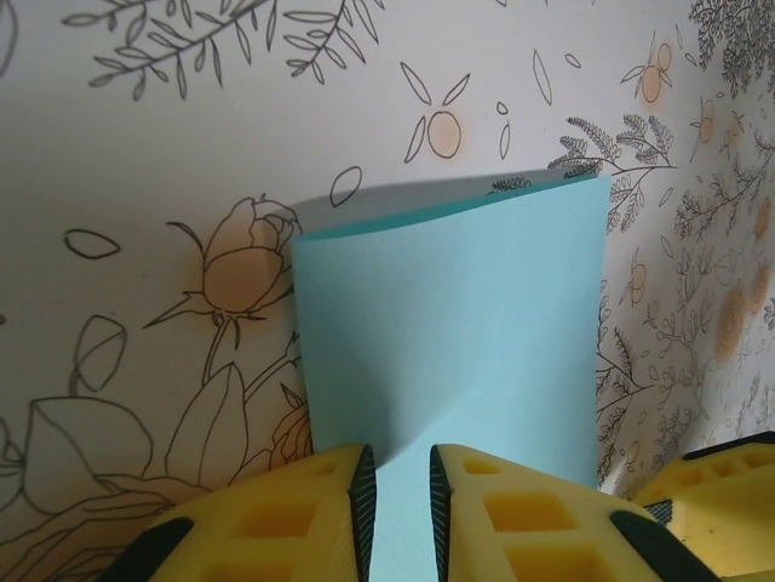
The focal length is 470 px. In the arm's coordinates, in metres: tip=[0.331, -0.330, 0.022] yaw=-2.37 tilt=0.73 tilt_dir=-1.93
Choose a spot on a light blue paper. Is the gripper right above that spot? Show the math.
Light blue paper: at (448, 318)
Where the gripper would land: (383, 454)
Error right in the image ≈ 0.017 m
Error up in the image ≈ 0.026 m
Image right, in the arm's axes = (cos(yaw), sin(yaw)) = (cos(-2.37), sin(-2.37)) = (-0.717, -0.697)
Image up, in the arm's axes = (-sin(yaw), cos(yaw)) = (0.697, -0.717)
Move = error right × image right + error up × image up = 0.017 × (-0.717, -0.697) + 0.026 × (0.697, -0.717) = (0.006, -0.030) m
Goal = tip + move = (0.331, -0.330) + (0.006, -0.030) = (0.337, -0.360) m
Distance to move = √(0.006² + (-0.030)²) = 0.031 m
Lined up (within 0.02 m)? 0.031 ≥ 0.02, so no
